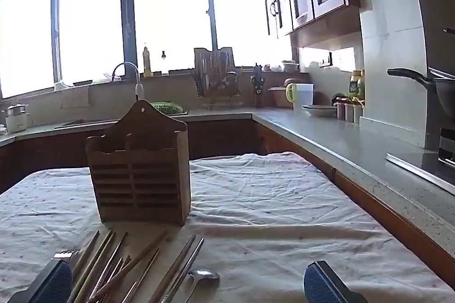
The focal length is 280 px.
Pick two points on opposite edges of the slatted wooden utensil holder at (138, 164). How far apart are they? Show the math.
Actual size ≈ 18.9 cm
Opposite edges: (135, 103), (140, 221)
Size in pixels = √((140 - 135)² + (221 - 103)²) = 118 px
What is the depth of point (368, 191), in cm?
41.1
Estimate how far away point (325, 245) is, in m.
0.320
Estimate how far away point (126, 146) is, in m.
0.391
